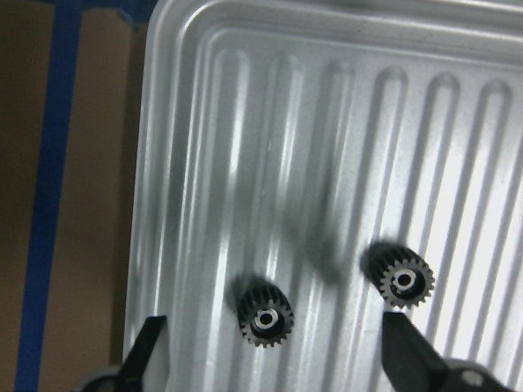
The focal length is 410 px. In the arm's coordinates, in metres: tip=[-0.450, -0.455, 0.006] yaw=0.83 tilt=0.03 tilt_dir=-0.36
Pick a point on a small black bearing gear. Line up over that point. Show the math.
Small black bearing gear: pixel (265, 316)
Where the gripper would land: (274, 330)
Offset right in the image: about -0.003 m
Offset up in the image: about 0.004 m
Image right, in the arm's axes = (cos(yaw), sin(yaw)) = (cos(0.83), sin(0.83)) = (0.675, 0.738)
Image up, in the arm's axes = (-sin(yaw), cos(yaw)) = (-0.738, 0.675)
Move = offset right * image right + offset up * image up = -0.003 * (0.675, 0.738) + 0.004 * (-0.738, 0.675) = (-0.005, 0.000) m
Goal = tip + move = (-0.450, -0.455) + (-0.005, 0.000) = (-0.455, -0.455) m
Distance to move = sqrt((-0.005)^2 + 0.000^2) = 0.005 m
Lined up before the move (within 0.02 m)? 0.005 < 0.02, so yes
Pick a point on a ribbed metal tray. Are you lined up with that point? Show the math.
Ribbed metal tray: pixel (327, 114)
Where the gripper would land: (274, 330)
Offset right in the image: about 0.022 m
Offset up in the image: about 0.084 m
Image right, in the arm's axes = (cos(yaw), sin(yaw)) = (cos(0.83), sin(0.83)) = (0.675, 0.738)
Image up, in the arm's axes = (-sin(yaw), cos(yaw)) = (-0.738, 0.675)
Move = offset right * image right + offset up * image up = 0.022 * (0.675, 0.738) + 0.084 * (-0.738, 0.675) = (-0.047, 0.073) m
Goal = tip + move = (-0.450, -0.455) + (-0.047, 0.073) = (-0.497, -0.382) m
Distance to move = sqrt((-0.047)^2 + 0.073^2) = 0.087 m
Lined up (within 0.02 m)? 0.087 >= 0.02, so no
